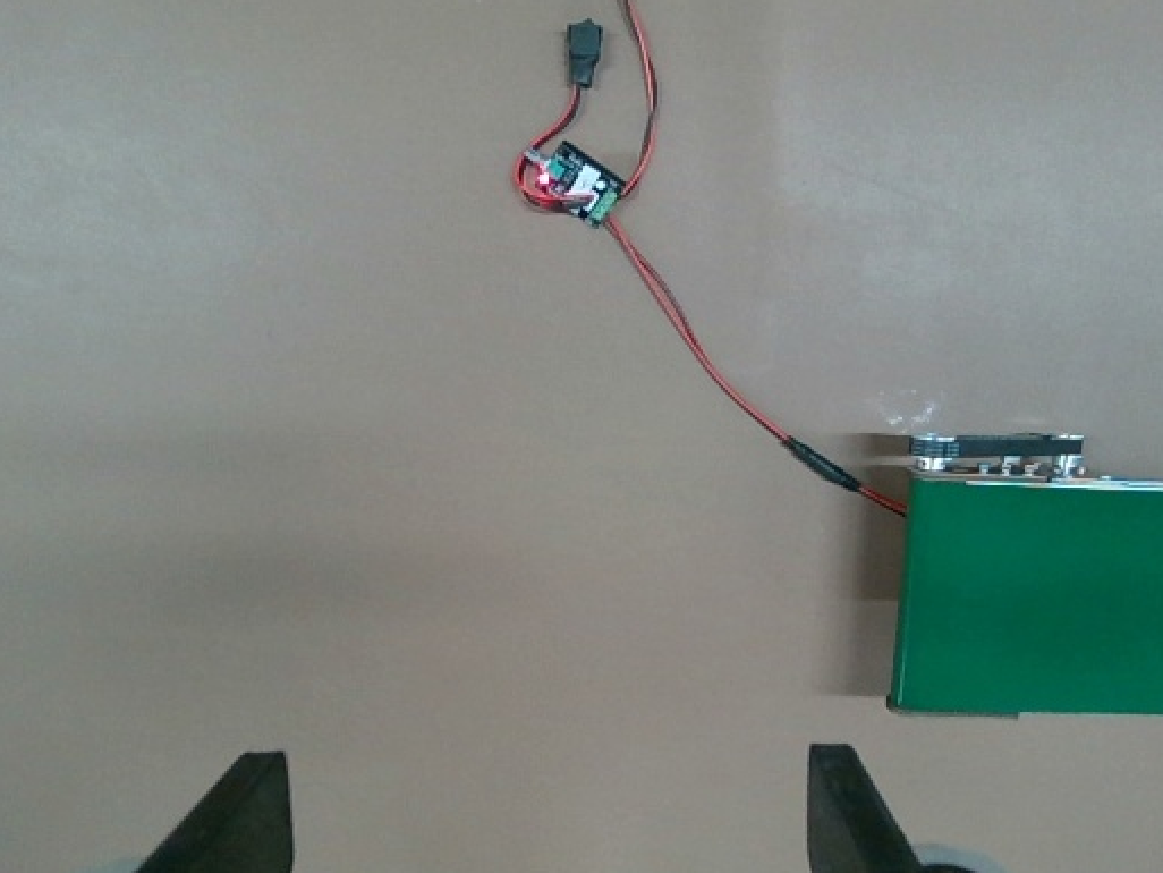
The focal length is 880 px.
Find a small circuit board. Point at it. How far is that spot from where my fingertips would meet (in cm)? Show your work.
Where the fingertips would meet: pixel (555, 768), depth: about 16.4 cm
Small circuit board: pixel (574, 175), depth: about 55.7 cm
Forward = object depth - fingertip depth = 55.7 - 16.4 = 39.3 cm
Right of the fingertips: about -1.2 cm
Down from the fingertips: about -22.7 cm
Straight-line distance = sqrt(forward^2 + right^2 + down^2) = sqrt(39.3^2 + (-1.2)^2 + (-22.7)^2) = 45.4 cm
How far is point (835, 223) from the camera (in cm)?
57.8
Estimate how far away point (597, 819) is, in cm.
64.0
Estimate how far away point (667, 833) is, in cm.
64.2
